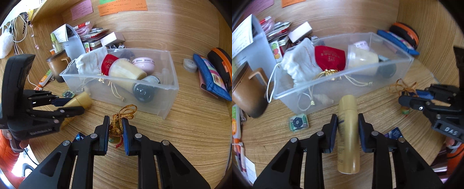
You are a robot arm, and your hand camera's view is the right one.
<question>Find the distance between the gold tube at (348, 131) and the camera.</question>
<answer>0.094 metres.</answer>
<question>Depth comparison between the spot at (317, 56) and the spot at (406, 126): which is farther?</question>
<answer>The spot at (317, 56).</answer>
<question>Find which of the spot at (383, 73) and the spot at (303, 163) lies farther from the camera.</question>
<answer>The spot at (383, 73).</answer>
<question>I want to know how far the spot at (279, 146) is from the camera.</question>
<answer>0.106 metres.</answer>
<question>What is the depth value of the spot at (422, 79)?</question>
<answer>0.224 metres.</answer>
<question>How far back from the lens is the spot at (312, 140)?</question>
<answer>0.066 metres.</answer>
<question>If I drew a straight line from the spot at (406, 126) to the gold tube at (348, 131), how long would it be?</question>
<answer>0.125 metres.</answer>
<question>How far apart, point to point, are the spot at (279, 146) and the spot at (383, 73)?</question>
<answer>0.231 metres.</answer>
